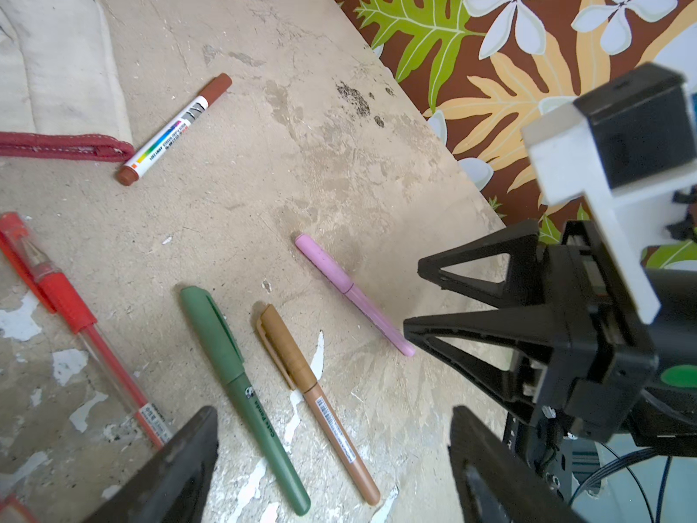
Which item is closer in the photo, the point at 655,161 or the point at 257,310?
the point at 655,161

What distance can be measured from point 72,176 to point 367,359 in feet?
0.741

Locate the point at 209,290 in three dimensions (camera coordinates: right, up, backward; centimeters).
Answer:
(-9.1, -1.8, -18.5)

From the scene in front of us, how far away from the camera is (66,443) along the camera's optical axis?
12.3 cm

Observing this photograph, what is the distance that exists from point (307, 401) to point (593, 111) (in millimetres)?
194

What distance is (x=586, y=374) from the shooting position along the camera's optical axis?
0.131m

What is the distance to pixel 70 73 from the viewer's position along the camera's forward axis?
0.173 metres

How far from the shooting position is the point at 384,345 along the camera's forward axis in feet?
0.825

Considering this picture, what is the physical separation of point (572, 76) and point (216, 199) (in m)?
0.519

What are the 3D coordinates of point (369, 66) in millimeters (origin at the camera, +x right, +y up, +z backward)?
(31, 286, -460)

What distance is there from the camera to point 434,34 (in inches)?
19.96

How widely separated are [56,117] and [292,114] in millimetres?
192

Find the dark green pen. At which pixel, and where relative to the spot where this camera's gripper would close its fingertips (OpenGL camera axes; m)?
(241,385), offset (-0.056, -0.016, -0.070)

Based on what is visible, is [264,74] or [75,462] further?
[264,74]

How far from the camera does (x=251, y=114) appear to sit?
10.59 inches

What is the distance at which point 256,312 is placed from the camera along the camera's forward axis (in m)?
0.198

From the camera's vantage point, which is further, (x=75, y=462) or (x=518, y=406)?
(x=518, y=406)

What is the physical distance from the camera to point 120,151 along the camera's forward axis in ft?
0.579
